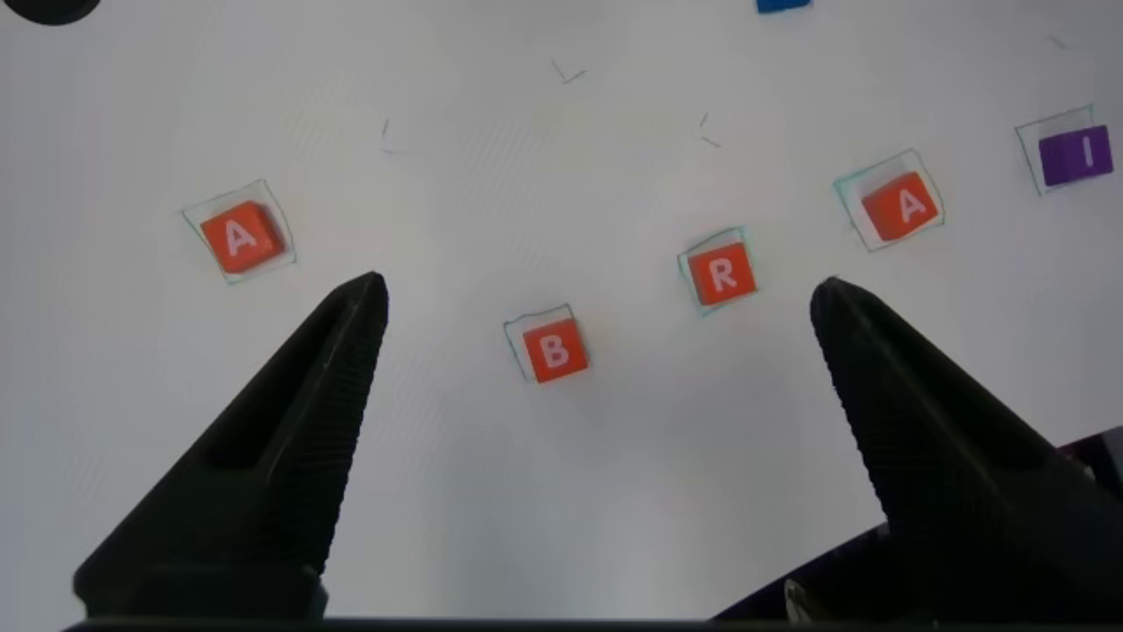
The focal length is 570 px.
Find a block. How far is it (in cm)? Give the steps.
Location: (1074, 150)
Opposite edges: (1070, 131), (1080, 178)
Apparent size = sqrt((1080 - 1070)^2 + (178 - 131)^2) = 48 px
Physical size: about 2.8 cm
Distance from the camera = focal length * physical size / apparent size = 570 * 2.8 / 48 = 33.2 cm
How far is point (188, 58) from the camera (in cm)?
31.0
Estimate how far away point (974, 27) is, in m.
0.341
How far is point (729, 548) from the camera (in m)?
0.341
